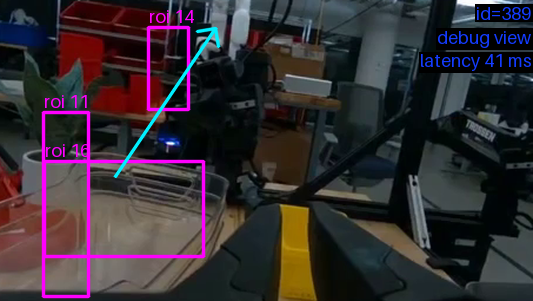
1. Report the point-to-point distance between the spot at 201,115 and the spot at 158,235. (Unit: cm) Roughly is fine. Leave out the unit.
20
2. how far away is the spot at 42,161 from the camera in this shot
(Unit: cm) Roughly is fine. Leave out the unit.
66
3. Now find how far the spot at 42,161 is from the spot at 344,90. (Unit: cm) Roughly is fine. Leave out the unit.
299
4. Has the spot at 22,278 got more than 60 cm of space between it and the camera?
No.
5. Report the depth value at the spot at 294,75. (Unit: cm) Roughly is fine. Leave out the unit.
278
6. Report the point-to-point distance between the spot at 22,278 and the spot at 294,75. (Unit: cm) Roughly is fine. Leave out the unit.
250
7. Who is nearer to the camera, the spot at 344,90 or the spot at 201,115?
spot at 201,115
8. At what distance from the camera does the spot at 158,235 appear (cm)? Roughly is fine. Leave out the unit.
60
